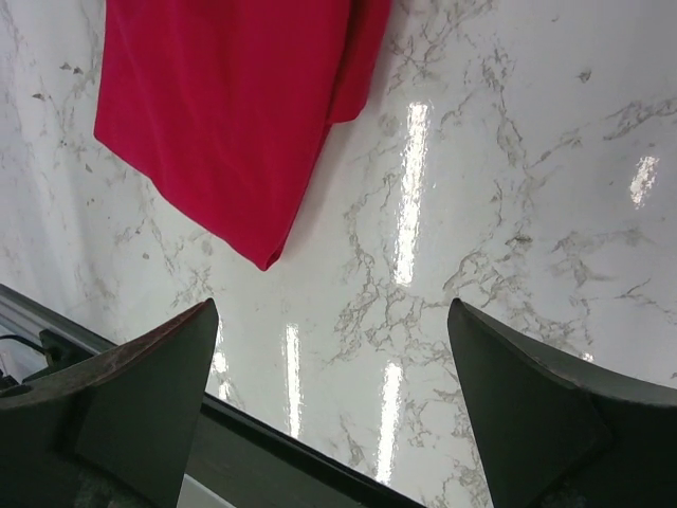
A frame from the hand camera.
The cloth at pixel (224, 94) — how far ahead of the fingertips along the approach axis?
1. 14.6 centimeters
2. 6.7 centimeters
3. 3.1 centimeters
1
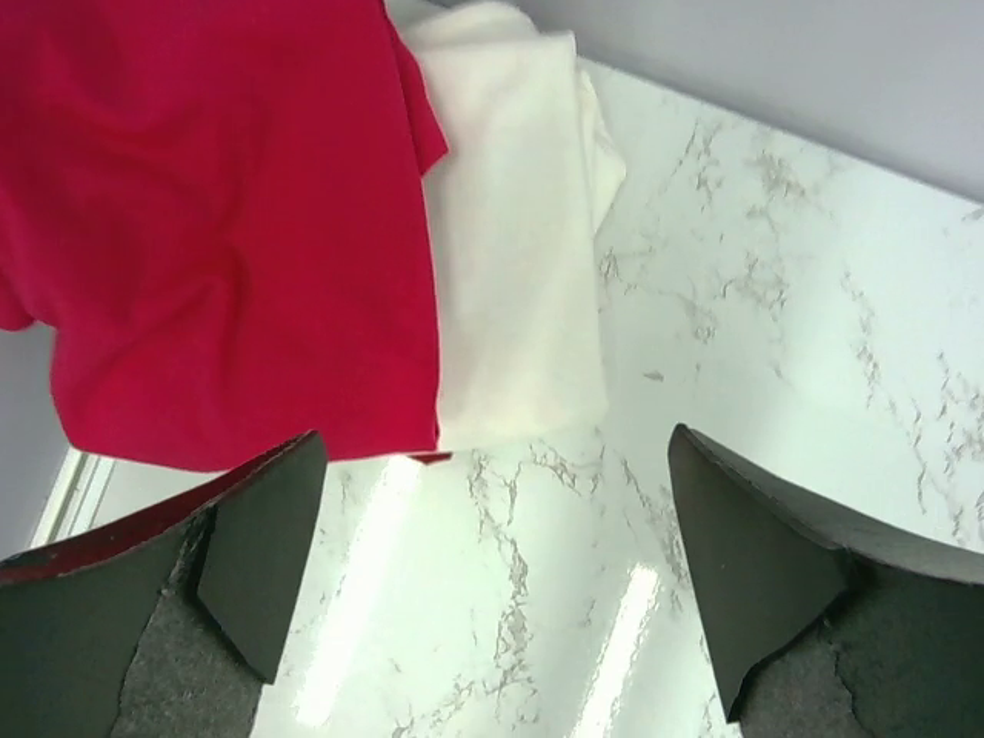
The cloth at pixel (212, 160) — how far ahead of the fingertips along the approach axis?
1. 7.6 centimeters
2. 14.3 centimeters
2
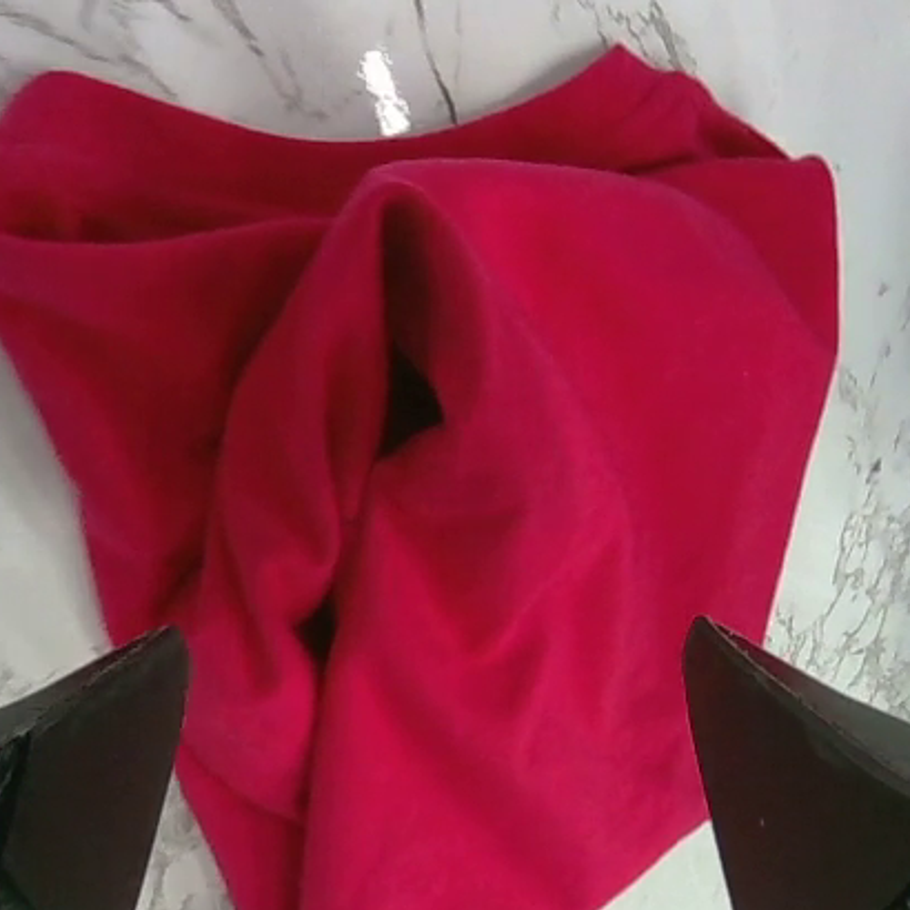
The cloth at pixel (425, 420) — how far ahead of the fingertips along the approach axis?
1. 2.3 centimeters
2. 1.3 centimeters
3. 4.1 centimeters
3
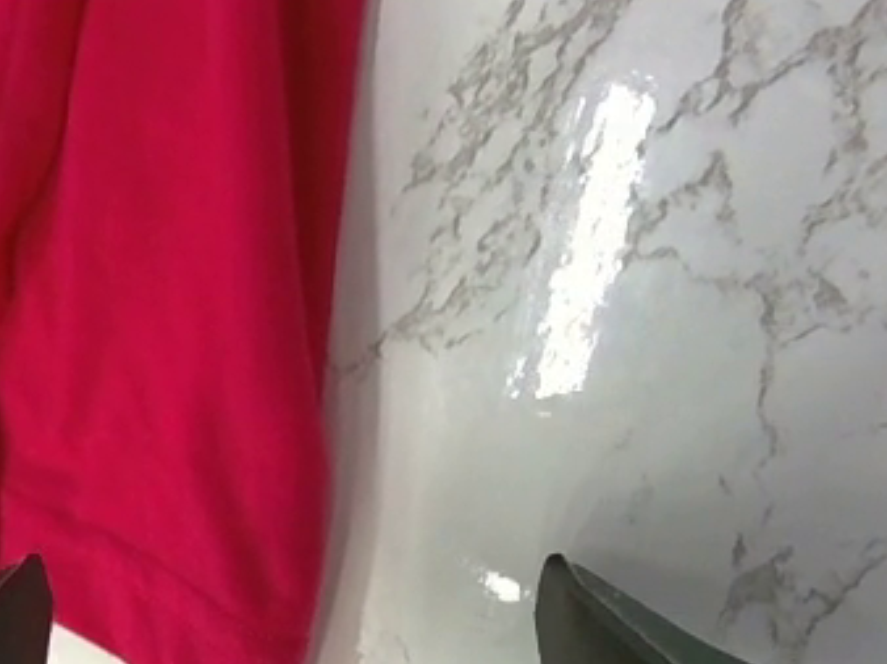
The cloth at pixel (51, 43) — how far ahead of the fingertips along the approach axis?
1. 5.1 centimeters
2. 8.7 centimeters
2
